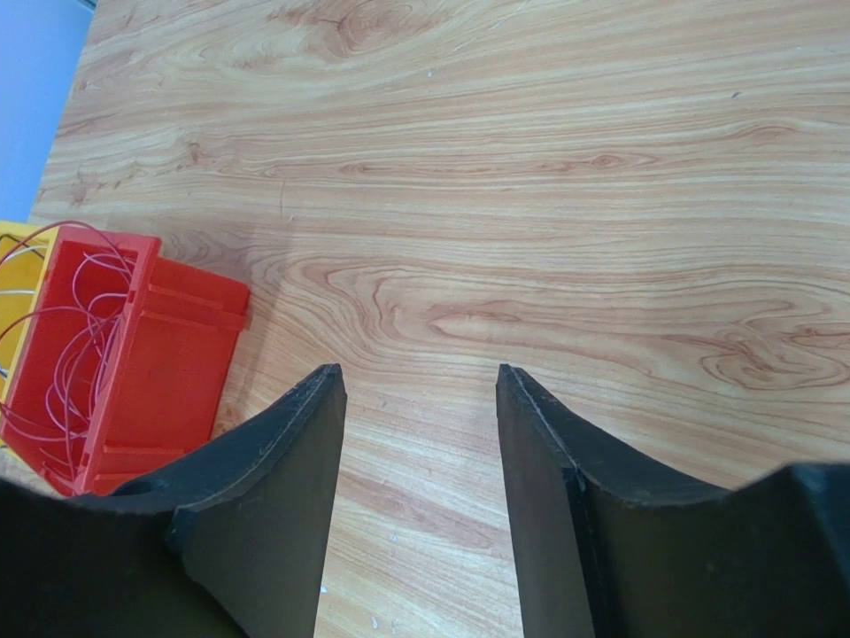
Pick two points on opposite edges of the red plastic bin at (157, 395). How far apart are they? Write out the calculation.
True span ~ 13.2 cm
Edge pixels: (25, 340), (219, 399)
Span in the image = sqrt((219 - 25)**2 + (399 - 340)**2) = 203 px
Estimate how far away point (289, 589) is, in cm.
9.4
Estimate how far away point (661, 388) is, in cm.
22.3
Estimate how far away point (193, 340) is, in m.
0.339
